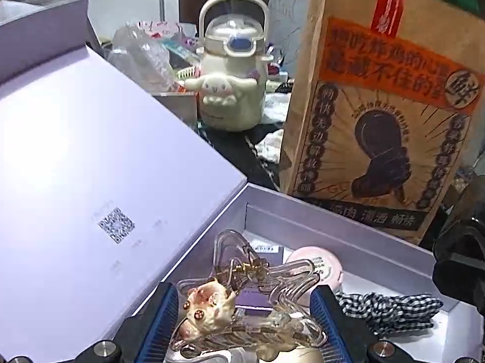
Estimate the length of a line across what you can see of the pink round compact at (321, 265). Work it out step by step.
Physical span ~ 4.5 cm
Opposite edges: (297, 248), (342, 280)
Span in pixels = sqrt((342 - 297)**2 + (280 - 248)**2) = 55 px
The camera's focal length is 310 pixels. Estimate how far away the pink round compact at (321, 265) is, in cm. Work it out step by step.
Depth = focal length * physical span / span in pixels = 310 * 4.5 / 55 = 25.4 cm
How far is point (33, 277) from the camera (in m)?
0.144
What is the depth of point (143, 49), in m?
0.317
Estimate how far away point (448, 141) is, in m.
0.203
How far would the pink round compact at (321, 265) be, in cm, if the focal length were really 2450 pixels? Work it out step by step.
Depth = focal length * physical span / span in pixels = 2450 * 4.5 / 55 = 200.5 cm
